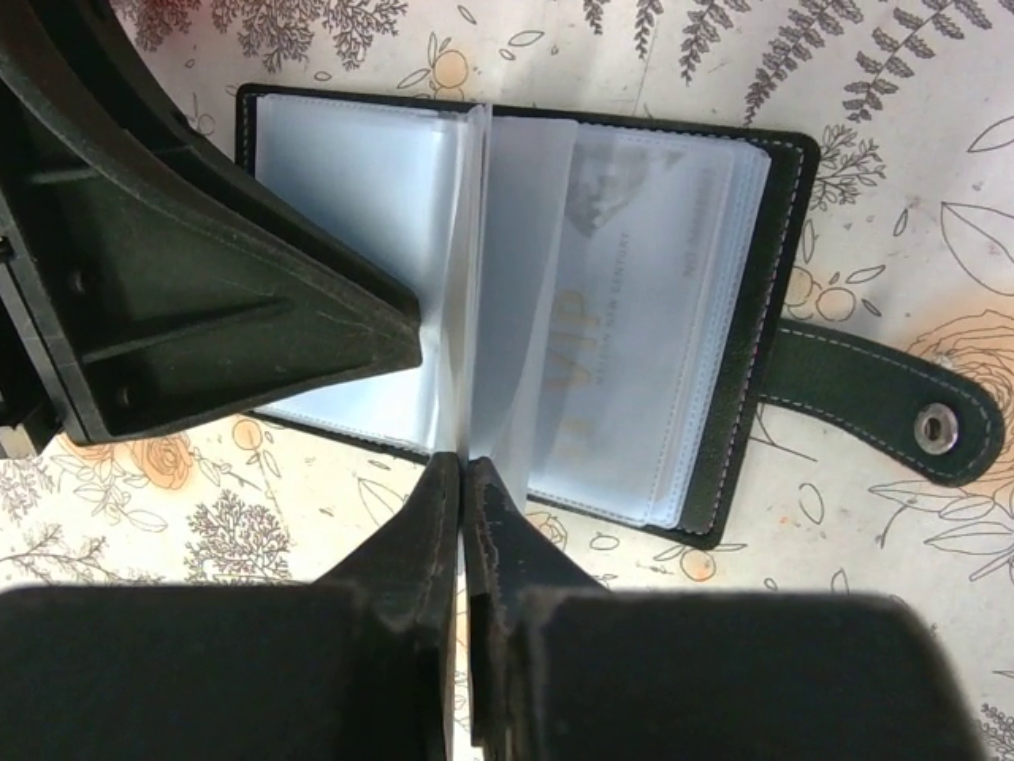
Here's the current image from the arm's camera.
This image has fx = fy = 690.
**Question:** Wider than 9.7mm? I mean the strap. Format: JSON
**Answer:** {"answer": true}

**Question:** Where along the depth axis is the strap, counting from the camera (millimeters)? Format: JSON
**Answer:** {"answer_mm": 154}

